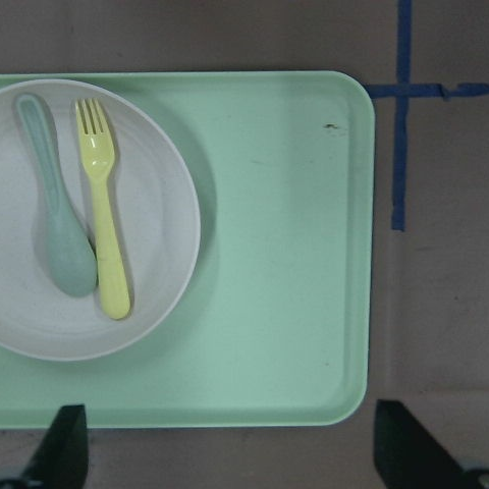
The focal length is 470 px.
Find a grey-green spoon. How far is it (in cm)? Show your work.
Pixel: (71, 259)
Edges: (37, 97), (79, 295)
Apparent size = √((79 − 37)² + (295 − 97)²) = 202 px
Actual size ≈ 13.7 cm
Depth = focal length × actual size ÷ apparent size = 470 × 13.7 ÷ 202 = 31.9 cm
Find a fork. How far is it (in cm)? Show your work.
Pixel: (94, 131)
Edges: (91, 99), (114, 318)
Apparent size = √((114 − 91)² + (318 − 99)²) = 220 px
Actual size ≈ 14.8 cm
Depth = focal length × actual size ÷ apparent size = 470 × 14.8 ÷ 220 = 31.6 cm
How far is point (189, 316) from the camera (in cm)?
34.0
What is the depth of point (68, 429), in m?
0.128
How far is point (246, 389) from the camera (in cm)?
34.8
